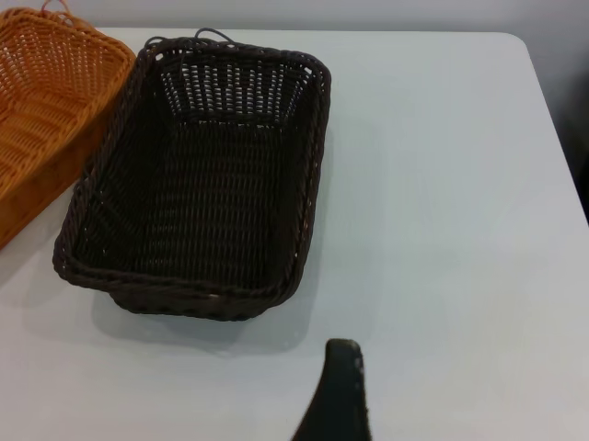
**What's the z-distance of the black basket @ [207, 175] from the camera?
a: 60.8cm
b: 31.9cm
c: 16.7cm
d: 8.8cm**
a

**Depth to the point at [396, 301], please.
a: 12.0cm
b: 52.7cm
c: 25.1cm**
b

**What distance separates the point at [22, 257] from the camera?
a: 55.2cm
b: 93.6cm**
a

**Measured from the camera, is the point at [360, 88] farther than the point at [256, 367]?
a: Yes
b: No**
a

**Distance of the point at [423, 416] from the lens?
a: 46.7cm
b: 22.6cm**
a

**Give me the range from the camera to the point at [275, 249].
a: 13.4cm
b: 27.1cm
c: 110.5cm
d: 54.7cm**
d

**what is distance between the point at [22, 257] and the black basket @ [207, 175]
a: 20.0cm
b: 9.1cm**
a

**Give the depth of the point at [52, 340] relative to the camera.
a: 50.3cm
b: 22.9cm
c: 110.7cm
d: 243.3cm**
a

